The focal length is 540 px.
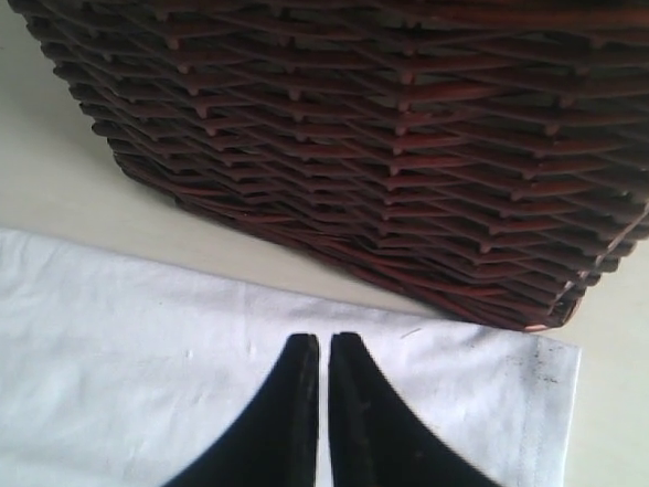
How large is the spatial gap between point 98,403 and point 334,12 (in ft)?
0.776

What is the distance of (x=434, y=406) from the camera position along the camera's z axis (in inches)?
11.16

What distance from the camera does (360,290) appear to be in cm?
31.5

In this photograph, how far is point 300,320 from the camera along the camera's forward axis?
307 mm

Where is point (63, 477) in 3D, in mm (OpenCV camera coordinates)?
(-129, 115, 274)

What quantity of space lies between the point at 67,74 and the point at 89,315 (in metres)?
0.133

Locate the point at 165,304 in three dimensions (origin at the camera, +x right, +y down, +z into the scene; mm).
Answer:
(-91, 35, 314)

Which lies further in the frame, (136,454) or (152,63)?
(136,454)

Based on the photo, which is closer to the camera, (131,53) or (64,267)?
(131,53)

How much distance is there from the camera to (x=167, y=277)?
12.66 inches

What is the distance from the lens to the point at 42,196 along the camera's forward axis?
13.95 inches

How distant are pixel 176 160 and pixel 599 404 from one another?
0.823ft

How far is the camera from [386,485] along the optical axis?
2.59 inches

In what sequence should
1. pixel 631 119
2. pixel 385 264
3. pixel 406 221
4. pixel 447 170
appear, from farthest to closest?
pixel 385 264 > pixel 406 221 > pixel 447 170 > pixel 631 119

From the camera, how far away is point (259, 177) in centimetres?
26.5

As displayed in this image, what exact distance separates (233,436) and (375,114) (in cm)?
12.7

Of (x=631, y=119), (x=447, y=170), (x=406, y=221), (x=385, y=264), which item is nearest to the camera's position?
(x=631, y=119)

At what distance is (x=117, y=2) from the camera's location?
0.186 meters

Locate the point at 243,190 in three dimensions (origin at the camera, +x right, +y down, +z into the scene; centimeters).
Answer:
(-4.2, -2.8, 28.2)

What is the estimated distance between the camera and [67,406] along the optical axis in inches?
11.42

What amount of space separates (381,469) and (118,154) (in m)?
0.298

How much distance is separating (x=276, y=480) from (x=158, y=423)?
0.240 meters

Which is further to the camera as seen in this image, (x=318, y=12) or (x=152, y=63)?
(x=152, y=63)
